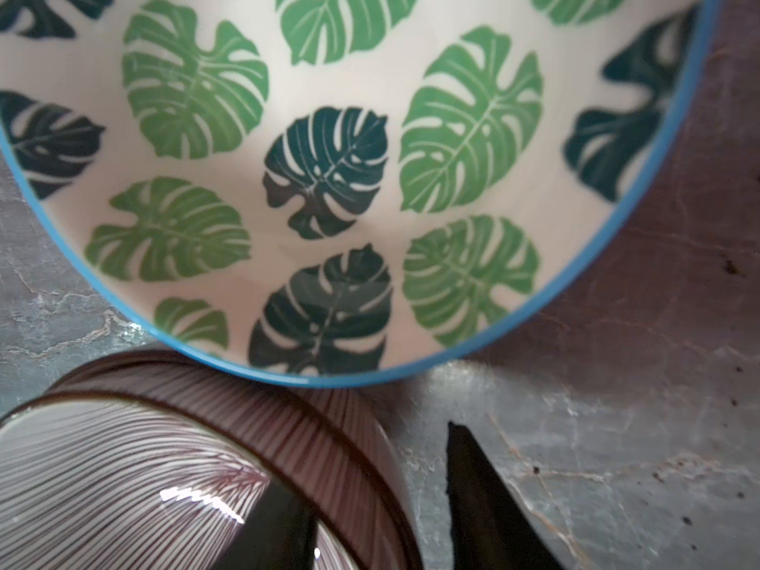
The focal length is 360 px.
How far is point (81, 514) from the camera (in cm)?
10.4
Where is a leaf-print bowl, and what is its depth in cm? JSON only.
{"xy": [334, 143], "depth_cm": 10.2}
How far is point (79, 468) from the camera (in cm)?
10.0
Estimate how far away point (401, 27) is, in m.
0.09
